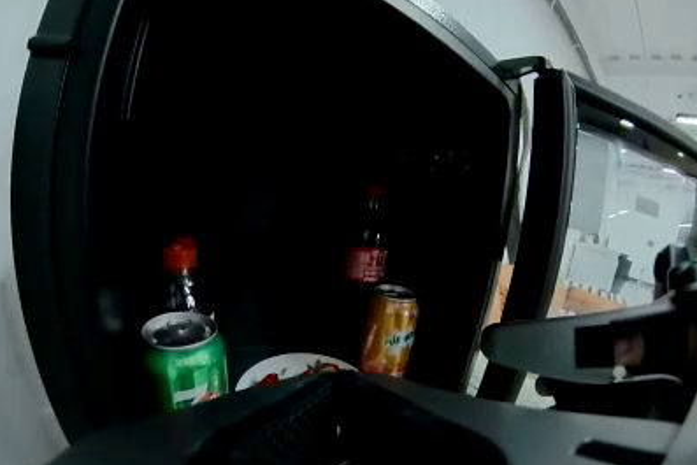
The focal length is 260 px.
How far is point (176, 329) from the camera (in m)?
0.169
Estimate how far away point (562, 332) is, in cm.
9.4
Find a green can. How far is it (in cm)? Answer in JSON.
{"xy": [185, 353], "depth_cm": 14.8}
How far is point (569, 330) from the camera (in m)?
0.092
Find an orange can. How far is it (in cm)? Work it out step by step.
Pixel: (392, 316)
Endpoints: (365, 326), (414, 335)
Apparent span = √((414 - 365)² + (335 - 326)²) = 50 px
True span ≈ 5.8 cm
Distance from the camera = focal length · true span / apparent span = 260 · 5.8 / 50 = 30.2 cm
